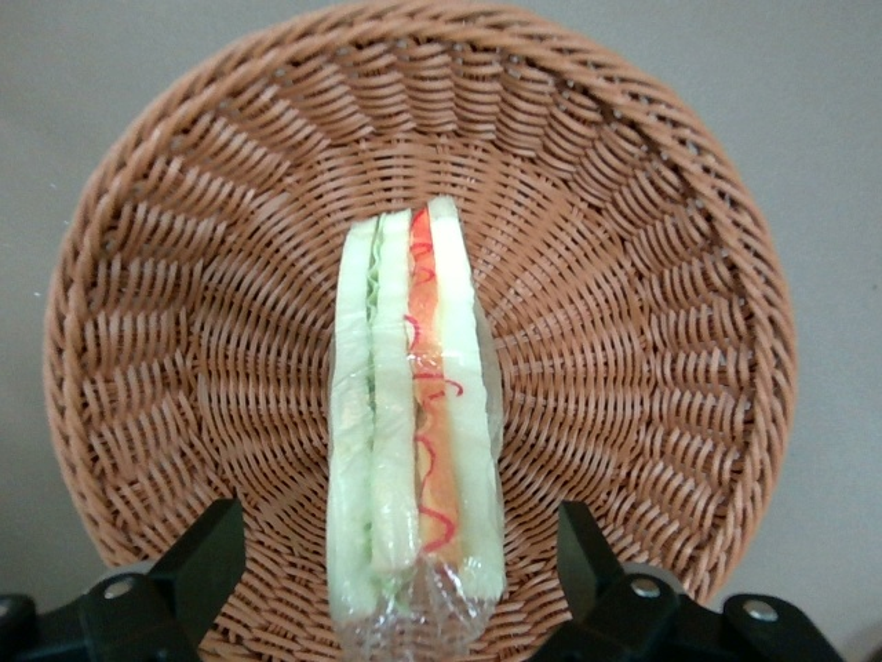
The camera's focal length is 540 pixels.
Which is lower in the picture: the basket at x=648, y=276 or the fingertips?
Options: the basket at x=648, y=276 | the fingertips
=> the fingertips
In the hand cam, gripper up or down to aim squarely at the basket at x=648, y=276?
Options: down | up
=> up
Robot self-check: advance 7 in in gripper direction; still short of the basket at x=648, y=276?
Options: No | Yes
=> No
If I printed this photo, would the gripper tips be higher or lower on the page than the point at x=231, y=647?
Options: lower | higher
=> higher
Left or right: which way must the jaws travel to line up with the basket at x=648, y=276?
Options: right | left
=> right
